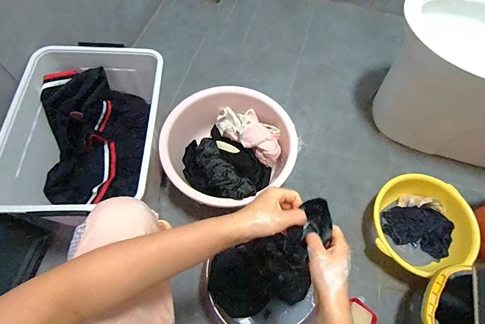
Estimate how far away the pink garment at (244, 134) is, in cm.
92.6
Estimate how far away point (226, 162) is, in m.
0.809
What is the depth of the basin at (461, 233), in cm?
90.1
